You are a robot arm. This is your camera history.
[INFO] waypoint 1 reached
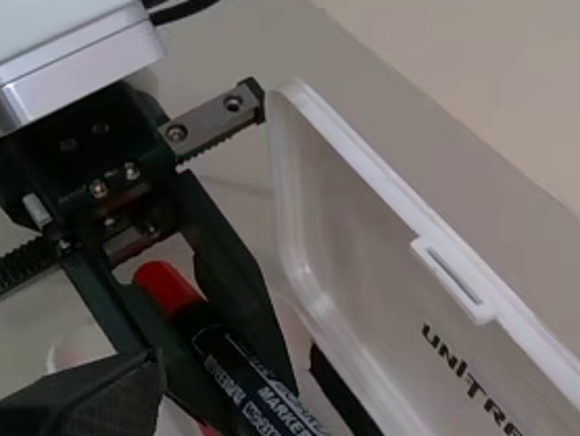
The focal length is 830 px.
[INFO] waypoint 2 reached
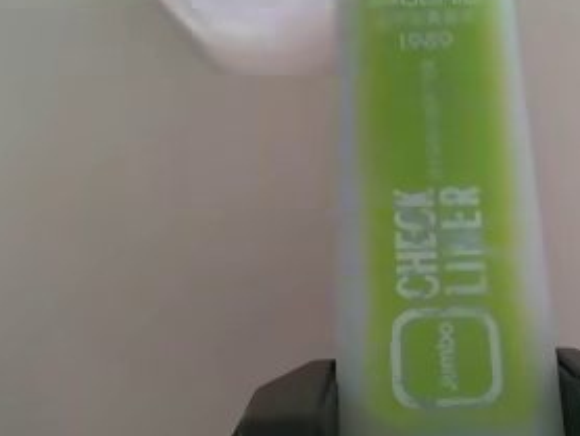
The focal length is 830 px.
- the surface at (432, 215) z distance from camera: 0.094 metres.
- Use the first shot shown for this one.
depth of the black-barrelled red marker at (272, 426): 0.213 metres.
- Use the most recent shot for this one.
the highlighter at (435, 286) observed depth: 0.089 metres.
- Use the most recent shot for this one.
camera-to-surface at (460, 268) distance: 0.090 metres.
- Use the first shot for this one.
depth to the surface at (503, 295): 0.193 metres.
